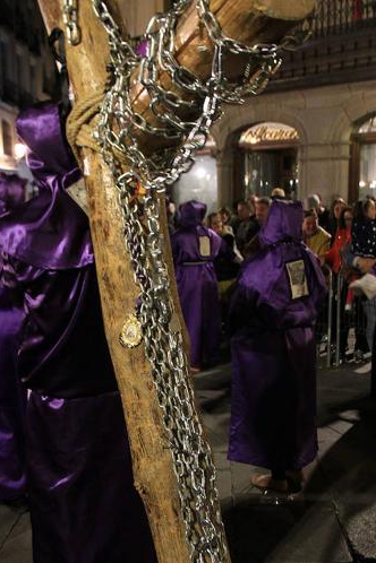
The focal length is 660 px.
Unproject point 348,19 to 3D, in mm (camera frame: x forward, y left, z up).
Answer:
(14645, -3395, 5561)

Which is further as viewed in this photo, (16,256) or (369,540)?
(369,540)

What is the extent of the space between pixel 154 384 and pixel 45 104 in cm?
118

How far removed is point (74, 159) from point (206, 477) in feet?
3.95

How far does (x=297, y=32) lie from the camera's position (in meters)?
1.51

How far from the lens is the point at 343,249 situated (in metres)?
8.71

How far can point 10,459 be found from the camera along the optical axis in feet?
12.9

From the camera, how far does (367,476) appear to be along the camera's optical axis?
446 centimetres

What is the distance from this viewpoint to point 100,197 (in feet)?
5.77

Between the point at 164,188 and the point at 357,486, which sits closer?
the point at 164,188

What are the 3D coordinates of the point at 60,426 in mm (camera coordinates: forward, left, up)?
(2413, 478, -546)

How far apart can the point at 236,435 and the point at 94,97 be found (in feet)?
10.1

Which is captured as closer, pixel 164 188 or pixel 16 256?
pixel 164 188

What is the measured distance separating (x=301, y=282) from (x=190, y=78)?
2.89 m

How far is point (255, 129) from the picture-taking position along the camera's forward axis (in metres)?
17.6

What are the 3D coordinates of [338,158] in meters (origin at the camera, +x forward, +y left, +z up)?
(14.92, -3.29, 2.69)

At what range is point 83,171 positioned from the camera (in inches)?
71.3

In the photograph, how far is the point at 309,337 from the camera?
434 cm

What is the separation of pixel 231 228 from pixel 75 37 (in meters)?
9.42

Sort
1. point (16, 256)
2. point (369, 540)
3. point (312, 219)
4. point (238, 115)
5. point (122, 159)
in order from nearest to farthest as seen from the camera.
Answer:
point (122, 159) → point (16, 256) → point (369, 540) → point (312, 219) → point (238, 115)

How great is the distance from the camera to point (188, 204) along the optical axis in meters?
7.62

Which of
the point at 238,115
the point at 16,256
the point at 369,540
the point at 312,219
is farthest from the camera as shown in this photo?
the point at 238,115

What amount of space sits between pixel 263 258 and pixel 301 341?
60 cm
